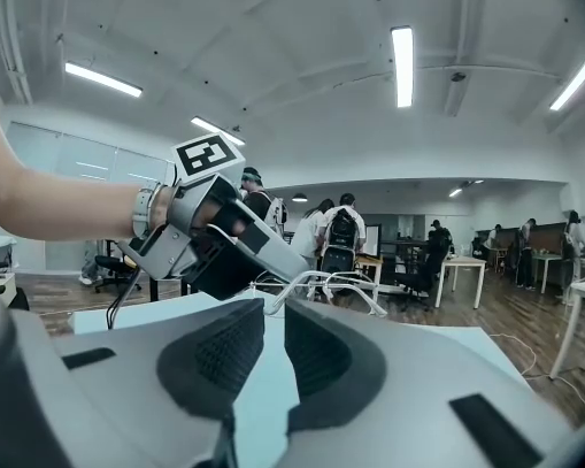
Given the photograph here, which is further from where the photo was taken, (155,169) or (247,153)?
(247,153)

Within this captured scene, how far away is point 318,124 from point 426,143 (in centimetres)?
227.0

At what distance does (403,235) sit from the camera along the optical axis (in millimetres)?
5437

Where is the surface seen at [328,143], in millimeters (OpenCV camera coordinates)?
(817, -1976, 3501)

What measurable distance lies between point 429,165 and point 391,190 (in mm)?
2781

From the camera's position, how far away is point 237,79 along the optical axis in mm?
2288

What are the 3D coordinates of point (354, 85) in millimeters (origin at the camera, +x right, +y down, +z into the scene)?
(1127, -2475, 2296)

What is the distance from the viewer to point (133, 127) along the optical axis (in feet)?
7.882

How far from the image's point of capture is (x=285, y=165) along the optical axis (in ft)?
13.340

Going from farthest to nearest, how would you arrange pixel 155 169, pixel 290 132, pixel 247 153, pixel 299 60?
pixel 247 153 → pixel 290 132 → pixel 155 169 → pixel 299 60

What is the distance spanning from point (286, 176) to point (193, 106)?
269.7 centimetres

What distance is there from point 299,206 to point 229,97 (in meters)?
3.642

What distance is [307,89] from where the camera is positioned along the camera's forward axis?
2.547 metres

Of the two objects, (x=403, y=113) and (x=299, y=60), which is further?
(x=403, y=113)

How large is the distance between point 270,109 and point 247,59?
125.1 centimetres

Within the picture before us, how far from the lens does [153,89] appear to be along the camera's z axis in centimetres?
205.0

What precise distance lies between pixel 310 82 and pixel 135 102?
145.06 inches

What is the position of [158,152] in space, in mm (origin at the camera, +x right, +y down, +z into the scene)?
(-3029, -1812, 2989)

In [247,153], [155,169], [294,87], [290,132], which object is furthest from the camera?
[247,153]

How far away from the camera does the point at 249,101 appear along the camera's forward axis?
9.385ft

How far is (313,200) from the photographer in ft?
17.299

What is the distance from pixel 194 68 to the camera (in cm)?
188.5

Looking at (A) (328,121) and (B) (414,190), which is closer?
(A) (328,121)
